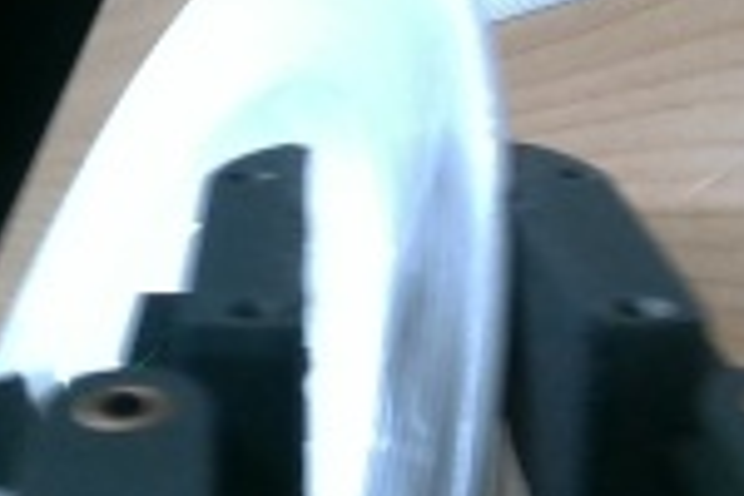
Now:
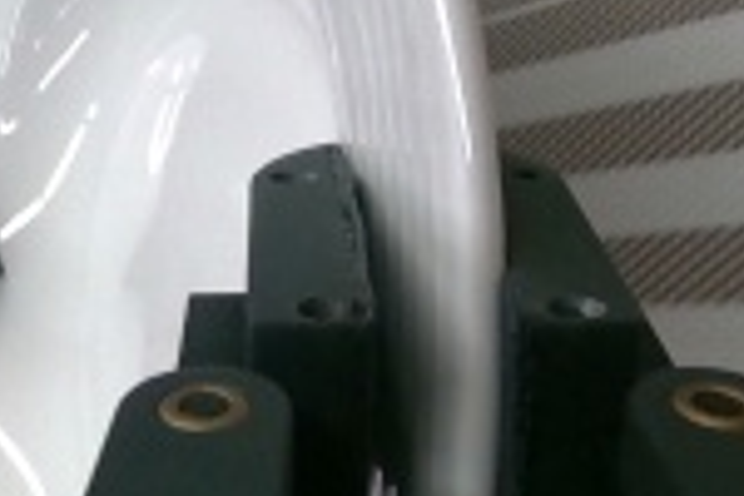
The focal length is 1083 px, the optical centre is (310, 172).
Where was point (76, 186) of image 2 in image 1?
out of view
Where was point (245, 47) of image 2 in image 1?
out of view
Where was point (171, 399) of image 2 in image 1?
on the gripper
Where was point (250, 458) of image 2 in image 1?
on the gripper
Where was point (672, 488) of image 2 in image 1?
on the gripper
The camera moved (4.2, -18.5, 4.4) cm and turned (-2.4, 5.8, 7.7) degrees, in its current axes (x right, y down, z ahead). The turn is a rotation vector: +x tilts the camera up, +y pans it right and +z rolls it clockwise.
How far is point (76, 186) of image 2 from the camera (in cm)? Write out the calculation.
Match in image 1: out of view, so can't triangulate
Depth by eye ≈ 22.2 cm
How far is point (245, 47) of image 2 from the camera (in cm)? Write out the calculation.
Match in image 1: out of view, so can't triangulate
Depth by eye ≈ 17.7 cm
